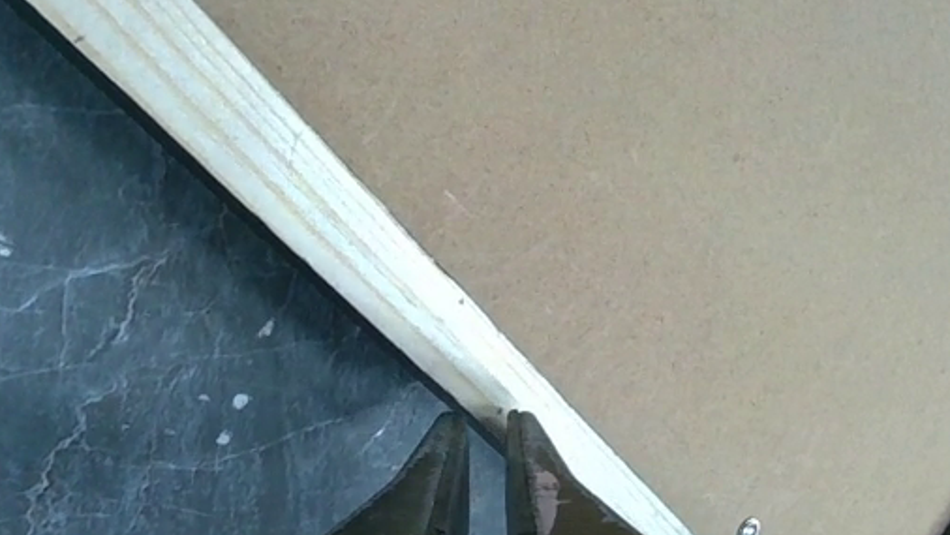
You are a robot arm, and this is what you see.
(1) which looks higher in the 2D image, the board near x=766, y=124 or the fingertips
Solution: the board near x=766, y=124
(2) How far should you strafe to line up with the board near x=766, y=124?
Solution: right 6.3 cm
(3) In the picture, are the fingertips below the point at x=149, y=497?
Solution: no
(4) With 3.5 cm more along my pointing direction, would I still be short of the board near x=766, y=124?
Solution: yes
